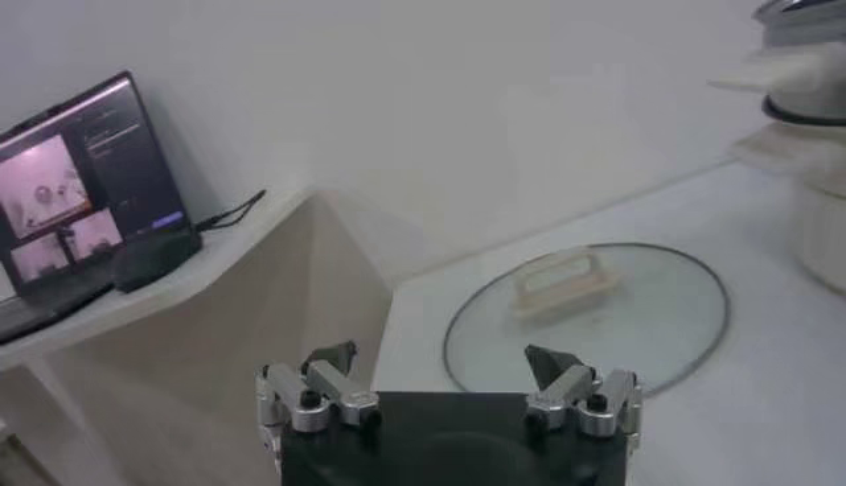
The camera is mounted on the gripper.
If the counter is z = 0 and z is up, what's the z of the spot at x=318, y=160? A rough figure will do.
Its height is 22 centimetres.
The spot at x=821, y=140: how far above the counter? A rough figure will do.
Its height is 14 centimetres.
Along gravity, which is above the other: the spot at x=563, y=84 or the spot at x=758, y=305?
It's the spot at x=563, y=84.
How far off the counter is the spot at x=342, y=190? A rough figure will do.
It's 17 centimetres up.
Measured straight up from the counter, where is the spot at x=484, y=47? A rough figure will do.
Its height is 27 centimetres.
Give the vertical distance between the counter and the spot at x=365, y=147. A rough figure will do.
Its height is 22 centimetres.
